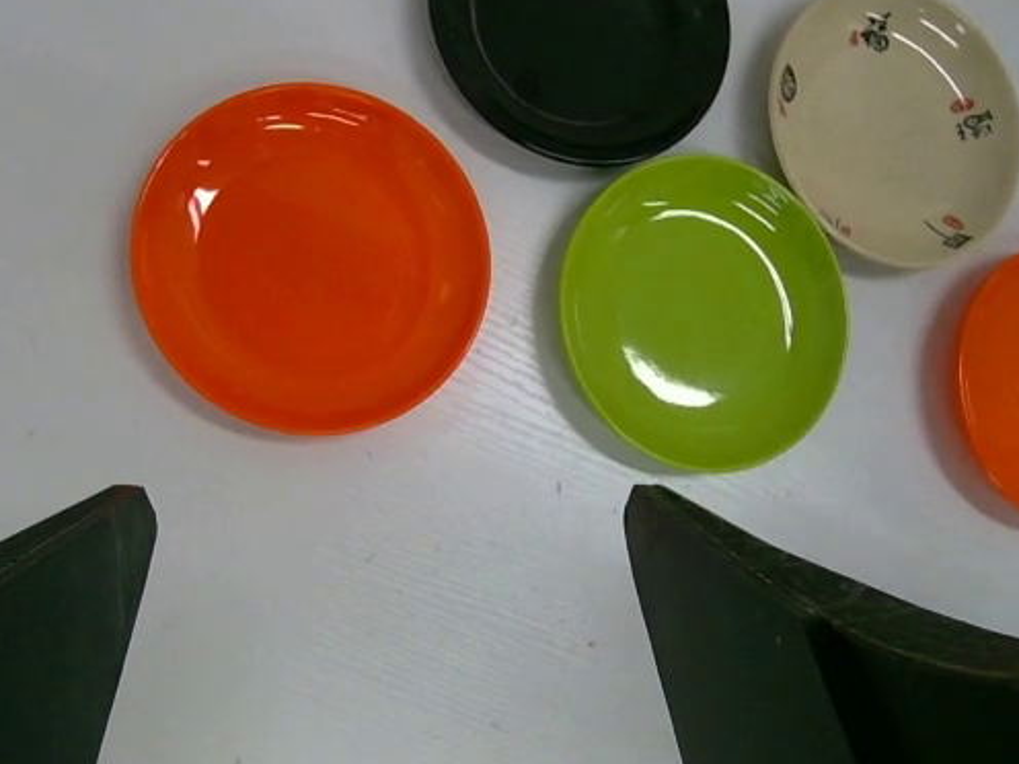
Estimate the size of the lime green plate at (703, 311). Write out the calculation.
Real span: about 15.1 cm
Edges: (704, 155), (704, 473)
Apparent span = 473 - 155 = 318 px
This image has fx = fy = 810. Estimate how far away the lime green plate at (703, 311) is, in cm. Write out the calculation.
Depth = focal length * real span / apparent span = 810 * 15.1 / 318 = 38.5 cm
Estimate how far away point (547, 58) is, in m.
0.38
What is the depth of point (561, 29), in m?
0.38
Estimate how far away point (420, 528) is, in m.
0.35
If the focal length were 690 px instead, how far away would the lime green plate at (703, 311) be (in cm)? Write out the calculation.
Depth = focal length * real span / apparent span = 690 * 15.1 / 318 = 32.8 cm
